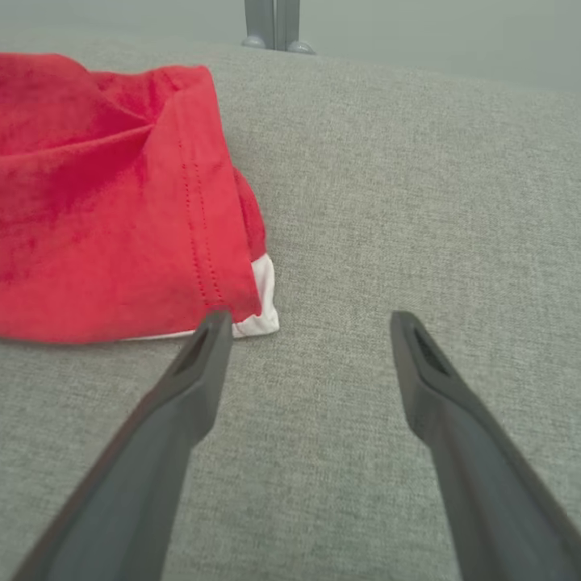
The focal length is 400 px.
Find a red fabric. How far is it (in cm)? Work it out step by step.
Pixel: (18, 202)
Endpoints: (21, 55), (22, 338)
Size in the image = sqrt((22 - 21)^2 + (338 - 55)^2) = 283 px
Actual size ≈ 9.9 cm
Depth = focal length * actual size / size in the image = 400 * 9.9 / 283 = 14.0 cm
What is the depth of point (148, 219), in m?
0.139
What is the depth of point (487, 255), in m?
0.181
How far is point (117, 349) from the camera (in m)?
0.148
